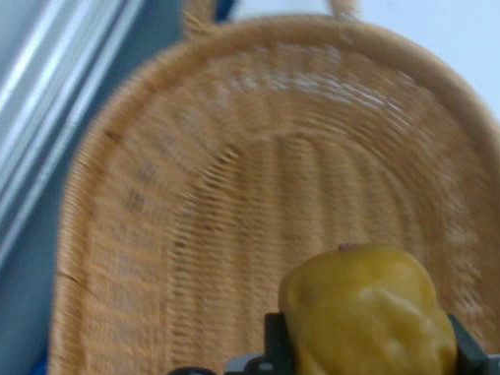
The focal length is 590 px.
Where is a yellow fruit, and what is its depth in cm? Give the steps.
Location: (370, 330)
Endpoints: (289, 340), (456, 340)
Size in pixels = 456 - 289 = 167 px
Actual size ~ 4.2 cm
Depth = focal length * actual size / size in pixels = 590 * 4.2 / 167 = 14.8 cm
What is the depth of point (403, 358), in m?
0.146
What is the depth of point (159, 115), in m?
0.406
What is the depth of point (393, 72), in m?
0.394
